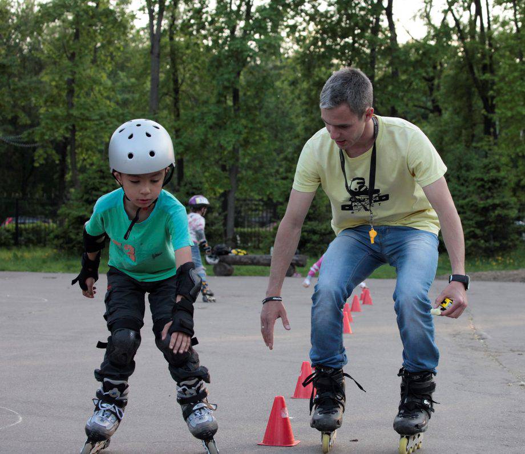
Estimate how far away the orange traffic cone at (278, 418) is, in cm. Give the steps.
Endpoints: (278, 395), (278, 446)
True size ≈ 27.6 cm
Size in the image = 446 - 395 = 51 px
Focal length ≈ 720 px
Distance = focal length · true size / size in the image = 720 · 27.6 / 51 = 389.6 cm
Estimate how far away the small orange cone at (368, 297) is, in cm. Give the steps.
Endpoints: (367, 288), (367, 305)
True size ≈ 26.1 cm
Size in the image = 305 - 288 = 17 px
Distance = focal length · true size / size in the image = 720 · 26.1 / 17 = 1105.4 cm
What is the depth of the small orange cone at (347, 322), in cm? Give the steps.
Endpoints: (345, 311), (346, 334)
True size ≈ 25.7 cm
Size in the image = √((346 - 345)² + (334 - 311)²) = 23 px
Distance = focal length · true size / size in the image = 720 · 25.7 / 23 = 804.5 cm
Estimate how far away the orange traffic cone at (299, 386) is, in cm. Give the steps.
Endpoints: (308, 361), (297, 398)
True size ≈ 27.4 cm
Size in the image = √((308 - 297)² + (398 - 361)²) = 39 px
Distance = focal length · true size / size in the image = 720 · 27.4 / 39 = 505.8 cm
